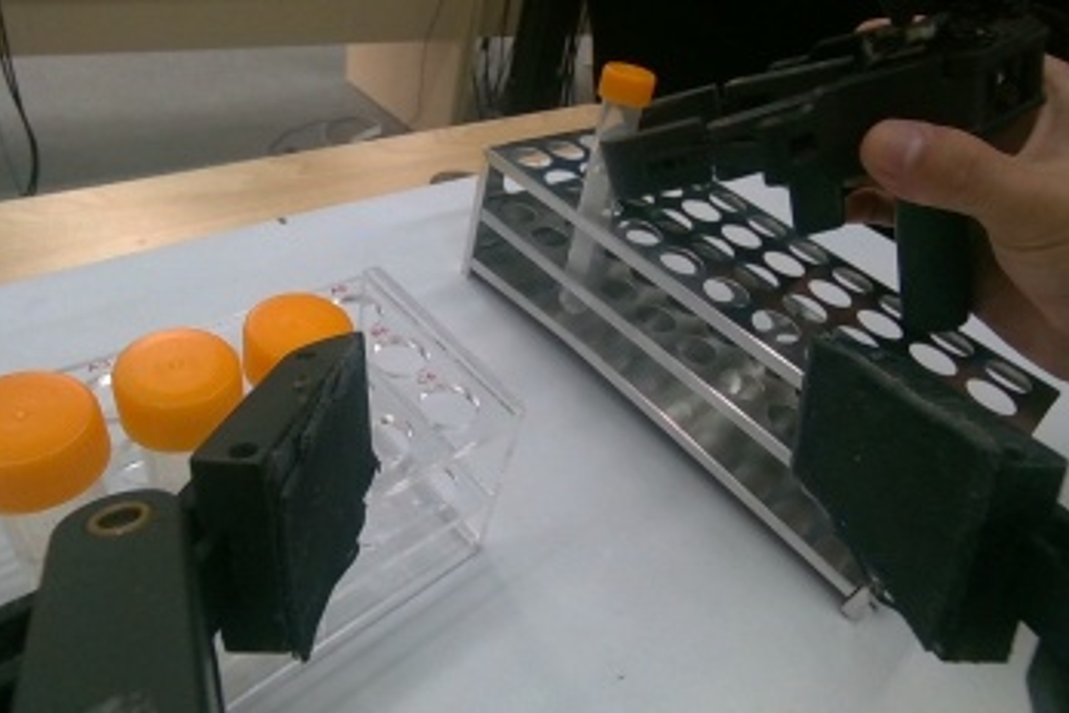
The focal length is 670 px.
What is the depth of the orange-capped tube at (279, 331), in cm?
13.1
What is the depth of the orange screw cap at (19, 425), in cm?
10.7
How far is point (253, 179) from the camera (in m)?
0.427
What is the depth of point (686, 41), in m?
1.255
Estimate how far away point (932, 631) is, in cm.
7.3
